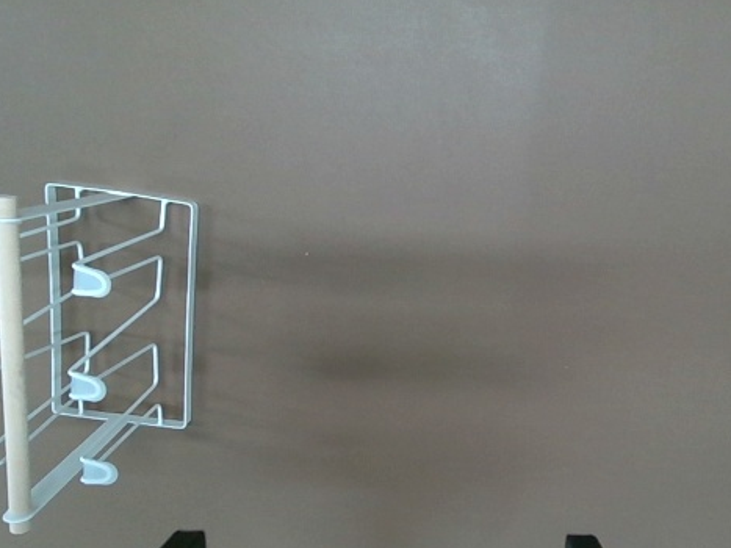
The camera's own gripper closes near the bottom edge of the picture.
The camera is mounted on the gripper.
How far should you strafe to line up with the dowel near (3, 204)?
Answer:
left by 260 mm
remaining gripper advance to the dowel?
Answer:
229 mm
To aim straight at the dowel, how far up or down in the end effector's frame should the gripper travel?
Answer:
up by 112 mm
